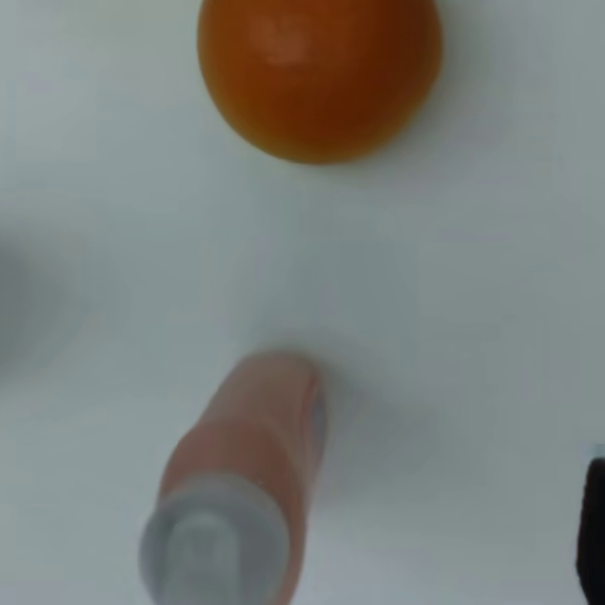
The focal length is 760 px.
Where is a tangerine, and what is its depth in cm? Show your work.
Position in the image: (315, 81)
Opposite edges: (206, 81), (434, 81)
Apparent size = 434 - 206 = 228 px
Real size: about 6.2 cm
Depth = focal length * real size / apparent size = 760 * 6.2 / 228 = 20.7 cm
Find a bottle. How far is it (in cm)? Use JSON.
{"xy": [223, 538], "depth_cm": 14.1}
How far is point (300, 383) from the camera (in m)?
0.22
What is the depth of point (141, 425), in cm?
25.5
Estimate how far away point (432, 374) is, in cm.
24.5
